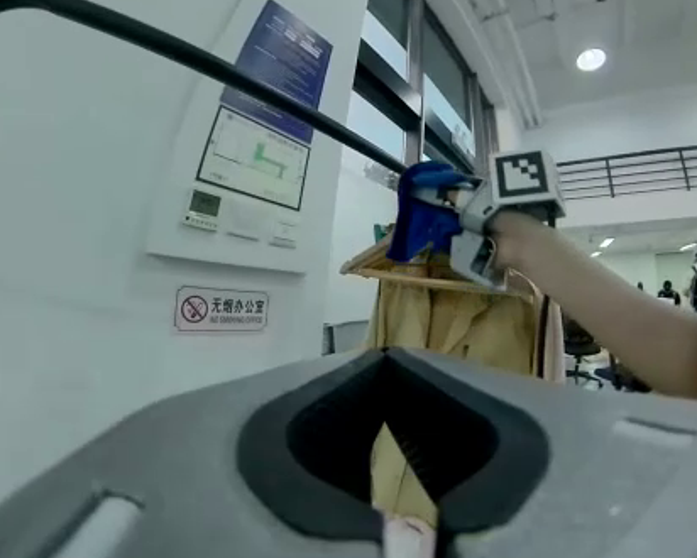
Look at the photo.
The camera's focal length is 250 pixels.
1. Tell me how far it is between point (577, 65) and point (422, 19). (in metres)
3.54 m.
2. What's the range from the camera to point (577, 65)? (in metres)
2.37 m.
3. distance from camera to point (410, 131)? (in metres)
1.68 m.
